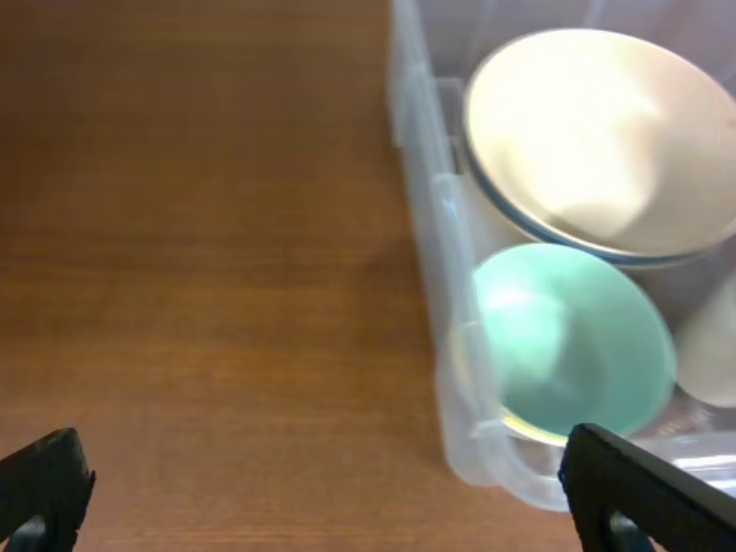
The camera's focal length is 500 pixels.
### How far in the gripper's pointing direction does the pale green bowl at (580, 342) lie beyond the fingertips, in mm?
205 millimetres

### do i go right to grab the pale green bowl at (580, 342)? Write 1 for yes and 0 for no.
1

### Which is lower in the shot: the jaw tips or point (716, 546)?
point (716, 546)

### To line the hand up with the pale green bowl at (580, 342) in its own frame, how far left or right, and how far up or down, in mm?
right 165 millimetres and down 111 millimetres

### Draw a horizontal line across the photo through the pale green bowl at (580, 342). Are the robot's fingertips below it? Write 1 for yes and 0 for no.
1

